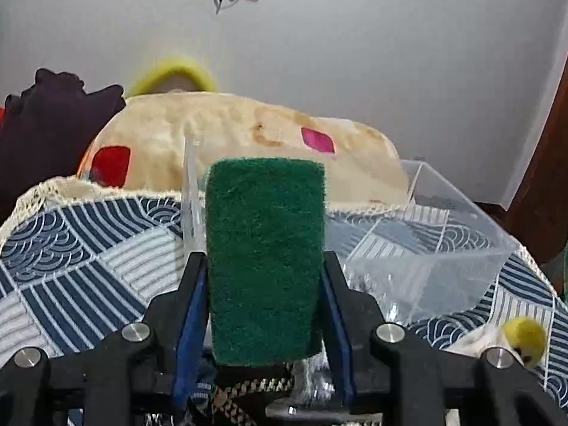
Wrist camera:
If you removed whichever of the yellow pompom or the green scouring sponge is further left in the image, which would remain? Return JSON. Answer: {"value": "the yellow pompom"}
Sorting items by how far they are from the camera, farthest first, does the green scouring sponge come after the yellow pompom? Return JSON. Answer: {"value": "yes"}
Suppose you list the objects from nearest to farthest relative to the camera. Is the green scouring sponge listed later than the yellow pompom? Return JSON. Answer: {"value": "no"}
With sorted(objs, key=lambda o: o.x), would the yellow pompom appear before or after a detection at the image's centre column? Return JSON. Answer: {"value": "after"}
